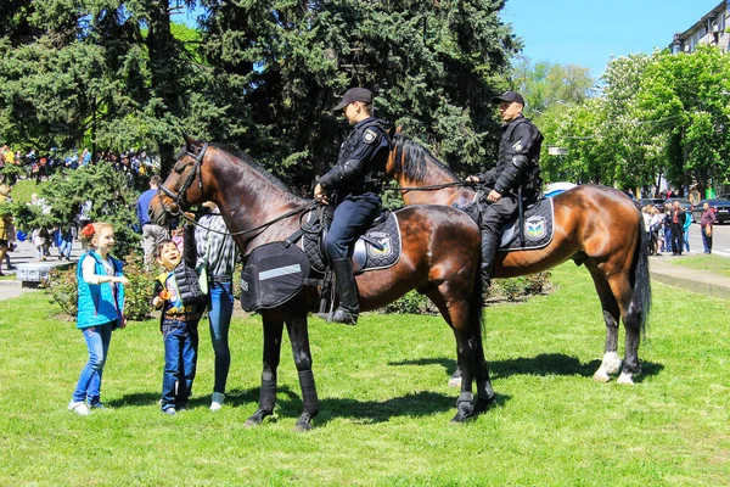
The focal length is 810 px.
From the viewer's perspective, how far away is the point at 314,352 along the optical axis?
1168 centimetres

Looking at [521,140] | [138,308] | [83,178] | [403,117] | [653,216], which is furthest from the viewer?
[653,216]

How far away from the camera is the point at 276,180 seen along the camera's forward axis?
8.11m

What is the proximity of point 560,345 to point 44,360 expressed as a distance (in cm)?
733

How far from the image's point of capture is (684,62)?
2586 inches

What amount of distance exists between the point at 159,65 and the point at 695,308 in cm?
1194

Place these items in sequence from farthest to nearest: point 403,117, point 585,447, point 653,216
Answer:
point 653,216
point 403,117
point 585,447

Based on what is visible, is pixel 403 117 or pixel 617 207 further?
pixel 403 117

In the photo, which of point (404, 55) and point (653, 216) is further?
point (653, 216)

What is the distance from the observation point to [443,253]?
7953 mm

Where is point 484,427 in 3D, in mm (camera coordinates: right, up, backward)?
(1137, -1748, -7723)

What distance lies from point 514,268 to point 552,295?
328 inches

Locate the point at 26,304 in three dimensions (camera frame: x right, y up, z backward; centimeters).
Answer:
(-681, -123, -1636)

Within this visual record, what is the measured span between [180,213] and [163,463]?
2.48 meters

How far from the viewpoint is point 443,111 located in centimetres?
2331

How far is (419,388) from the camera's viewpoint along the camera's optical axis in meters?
9.52

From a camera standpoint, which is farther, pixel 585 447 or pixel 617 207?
pixel 617 207

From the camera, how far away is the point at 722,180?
221 feet

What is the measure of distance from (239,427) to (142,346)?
493 cm

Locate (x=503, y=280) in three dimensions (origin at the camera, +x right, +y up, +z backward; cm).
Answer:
(286, -77, -1686)

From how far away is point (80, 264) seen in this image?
830cm

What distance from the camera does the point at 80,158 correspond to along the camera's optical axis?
1877cm

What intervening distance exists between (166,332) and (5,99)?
11134mm
